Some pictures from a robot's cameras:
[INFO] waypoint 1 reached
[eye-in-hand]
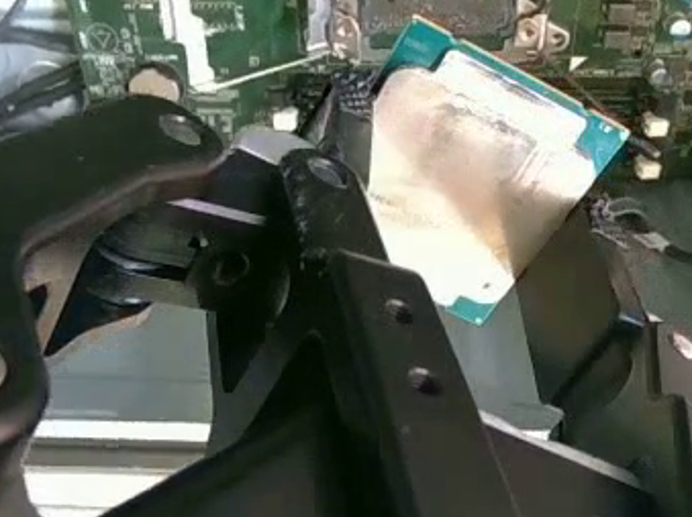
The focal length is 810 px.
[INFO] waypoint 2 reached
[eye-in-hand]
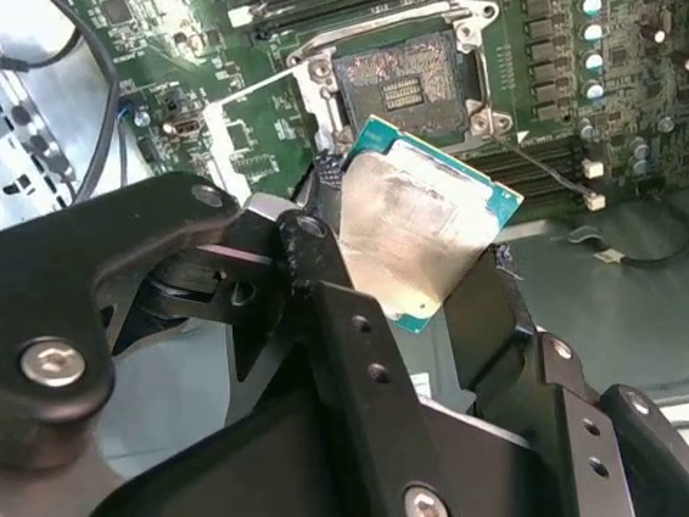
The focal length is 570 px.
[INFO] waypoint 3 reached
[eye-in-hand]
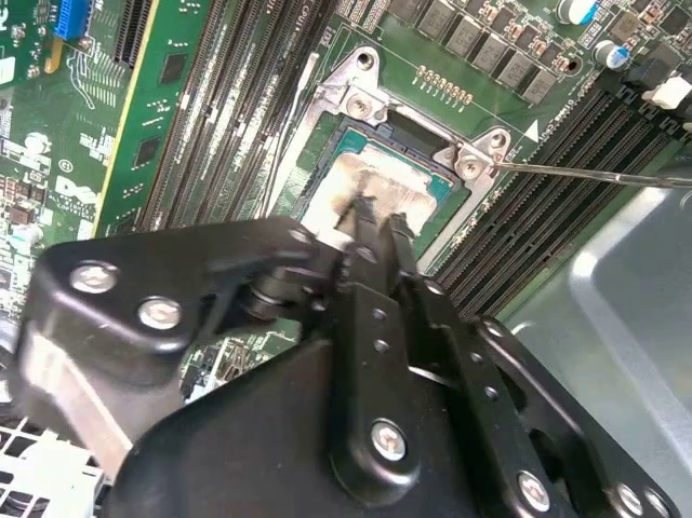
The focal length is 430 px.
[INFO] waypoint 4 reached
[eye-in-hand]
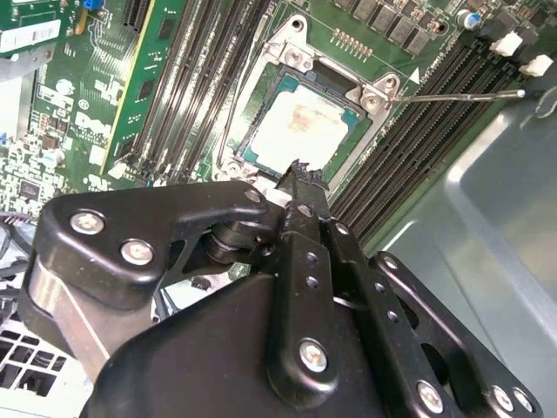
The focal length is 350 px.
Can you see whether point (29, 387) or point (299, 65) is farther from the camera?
point (29, 387)
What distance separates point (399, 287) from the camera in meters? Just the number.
0.110
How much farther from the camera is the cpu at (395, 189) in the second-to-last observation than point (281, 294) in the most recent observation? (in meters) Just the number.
0.083
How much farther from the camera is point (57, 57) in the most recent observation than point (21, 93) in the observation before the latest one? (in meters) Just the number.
0.023
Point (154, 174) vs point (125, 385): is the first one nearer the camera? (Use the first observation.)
Yes.
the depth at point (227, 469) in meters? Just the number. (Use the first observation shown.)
0.070
